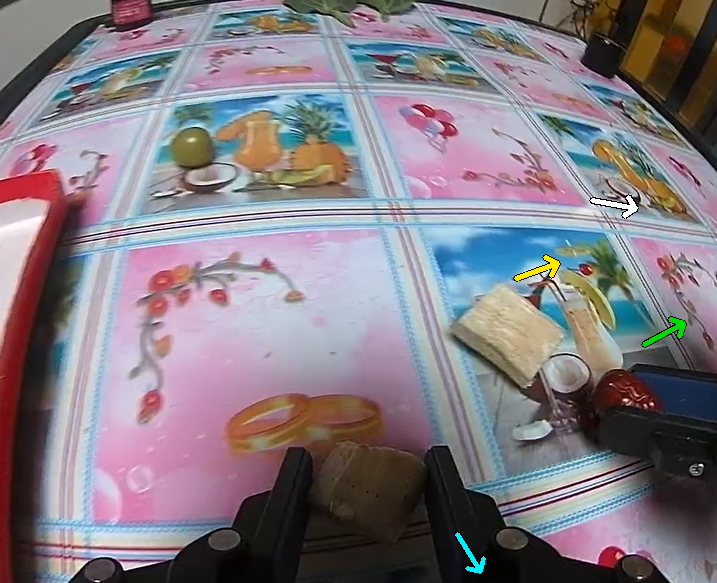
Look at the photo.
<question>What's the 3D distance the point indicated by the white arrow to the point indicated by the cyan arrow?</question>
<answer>Approximately 11.6 inches.</answer>
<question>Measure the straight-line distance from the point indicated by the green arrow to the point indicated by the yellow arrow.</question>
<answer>Approximately 3.7 inches.</answer>
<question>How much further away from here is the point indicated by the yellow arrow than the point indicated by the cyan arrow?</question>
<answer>Approximately 5.7 inches.</answer>
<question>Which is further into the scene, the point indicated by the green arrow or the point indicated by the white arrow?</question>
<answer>The point indicated by the white arrow.</answer>
